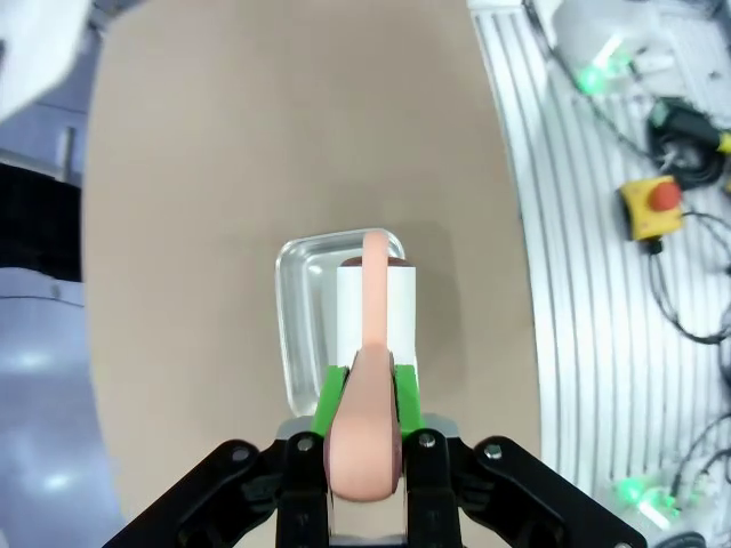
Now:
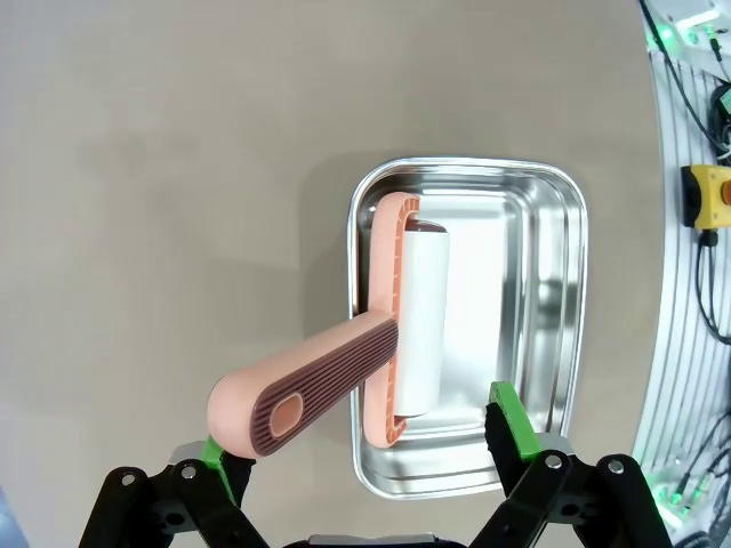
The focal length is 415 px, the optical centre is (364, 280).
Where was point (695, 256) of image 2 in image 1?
[646, 265]
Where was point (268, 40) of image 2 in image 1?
[252, 179]
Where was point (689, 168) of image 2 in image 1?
[622, 188]
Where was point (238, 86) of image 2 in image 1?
[240, 207]
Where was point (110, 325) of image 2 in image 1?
[183, 338]
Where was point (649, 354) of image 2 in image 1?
[530, 344]
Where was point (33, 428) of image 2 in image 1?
[135, 405]
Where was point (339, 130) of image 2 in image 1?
[290, 224]
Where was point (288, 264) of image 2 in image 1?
[270, 298]
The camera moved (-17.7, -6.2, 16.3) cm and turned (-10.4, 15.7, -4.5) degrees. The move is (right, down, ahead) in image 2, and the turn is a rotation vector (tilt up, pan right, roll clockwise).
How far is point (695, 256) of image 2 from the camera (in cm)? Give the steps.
Match in image 1: (646, 265)
Lens distortion: too large to triangulate
Estimated depth ~ 43.1 cm
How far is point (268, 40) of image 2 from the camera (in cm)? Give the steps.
Match in image 1: (252, 179)
Lens distortion: too large to triangulate
Estimated depth ~ 22.4 cm
